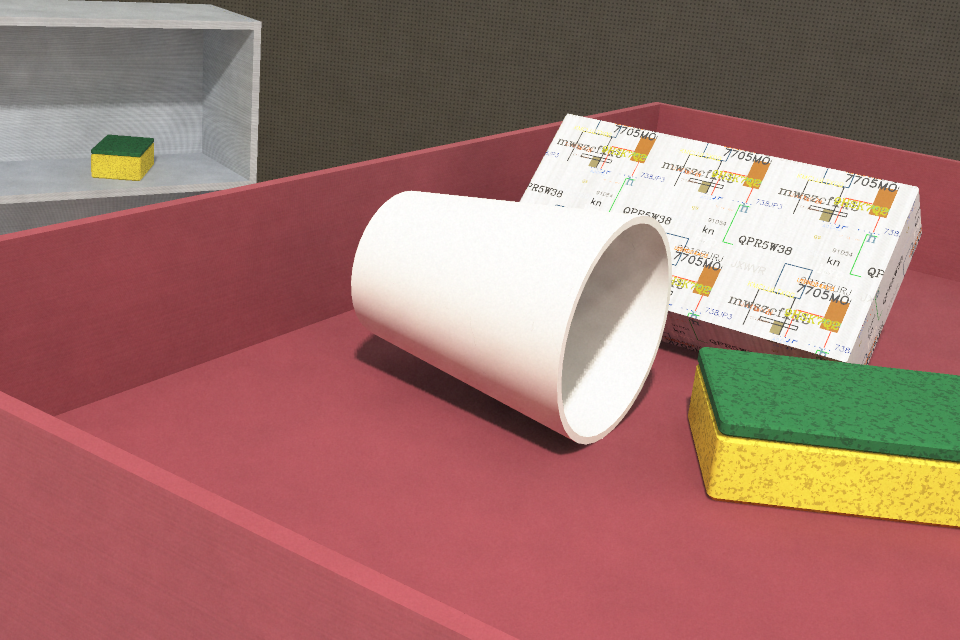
the depth at the spot at pixel [731, 389] in inches?

Around 17.4 in

What's the depth of the spot at pixel [396, 109] in this frame in inches?

Around 132.4 in

the box at [747, 237] vs the cup at [520, 301], which is further away

The box

Compute the depth difference, the spot at pixel [294, 334] minus the spot at pixel [78, 332]. Answer in inches.

Around 4.0 in

How distant is the spot at pixel [15, 129] from the cup at [520, 301] in inches?

Around 58.1 in

Quick one: depth of the spot at pixel [682, 384] in inches?

Around 20.8 in

Compute the depth of the spot at pixel [350, 318] in camera coordinates. Answer in inches.

Around 22.3 in

In the actual world, the box at [747, 237] is how far from the spot at pixel [350, 318] in inches?

Around 7.5 in

